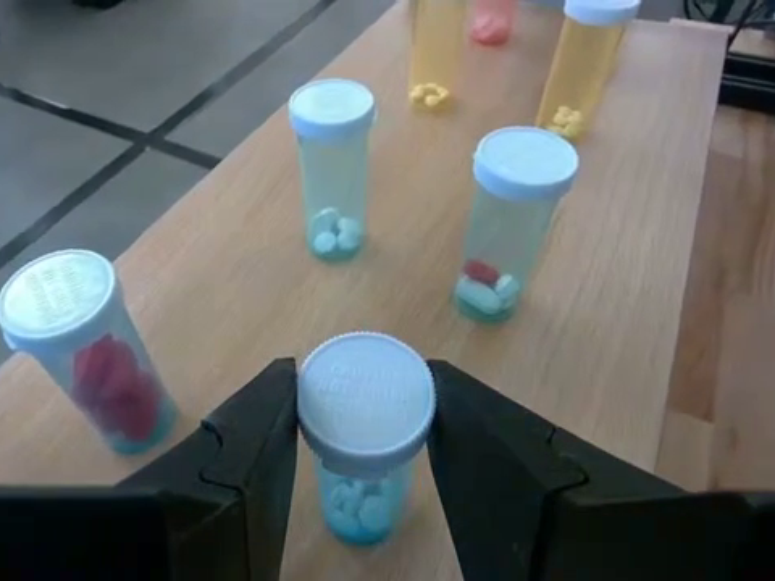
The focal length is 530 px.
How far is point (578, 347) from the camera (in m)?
0.169
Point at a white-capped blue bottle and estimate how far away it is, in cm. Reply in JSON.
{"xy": [335, 102], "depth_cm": 15.9}
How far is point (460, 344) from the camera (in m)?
0.173
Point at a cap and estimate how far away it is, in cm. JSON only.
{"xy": [367, 396], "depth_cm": 9.6}
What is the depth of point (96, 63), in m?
2.417
